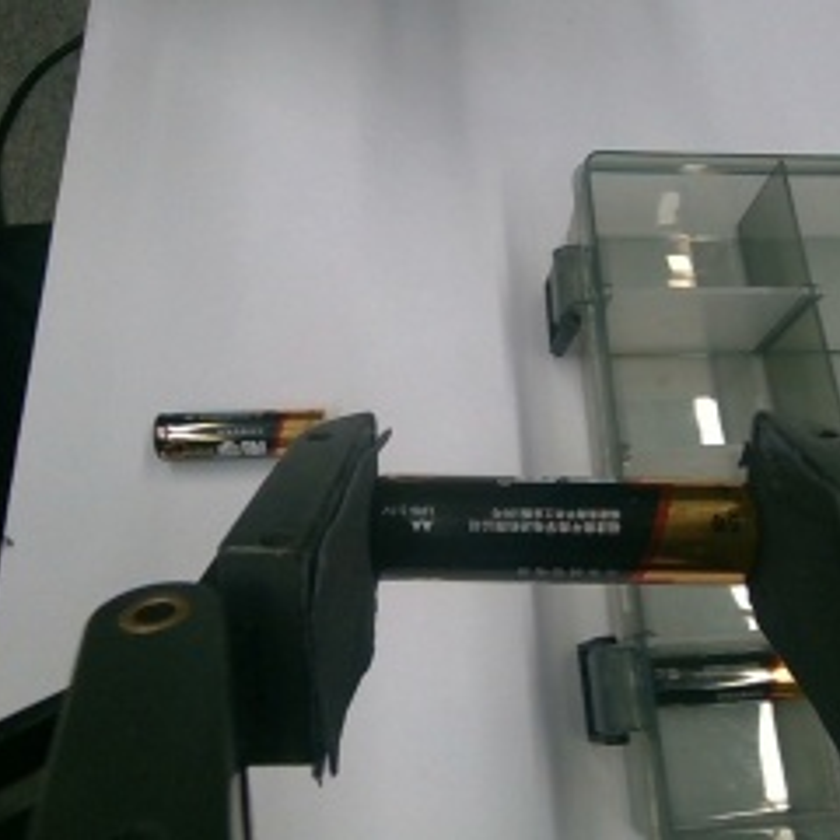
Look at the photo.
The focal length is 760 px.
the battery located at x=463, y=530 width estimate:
1.1 centimeters
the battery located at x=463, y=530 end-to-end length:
4.2 centimeters
